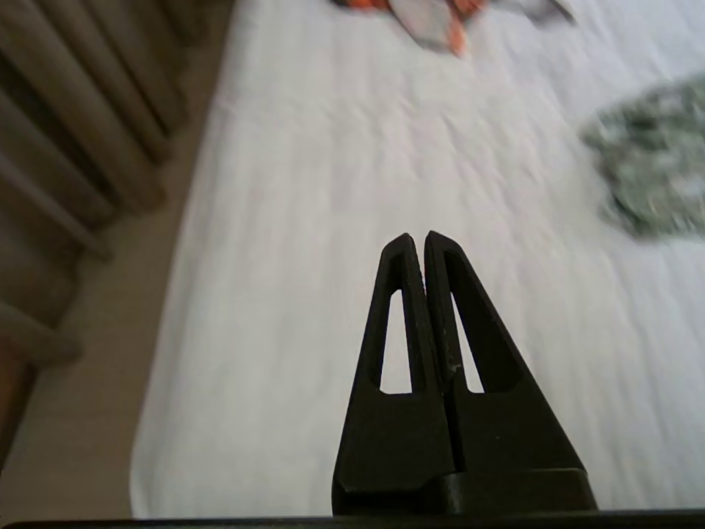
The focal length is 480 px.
Determine whether point (299, 495) or point (187, 78) is closer to the camera.
=> Point (299, 495)
How long would a straight line from point (86, 56) to point (299, 495) be?
=> 1.27 metres
in the picture how much farther away point (70, 34) is than point (432, 178)
=> 0.50 metres
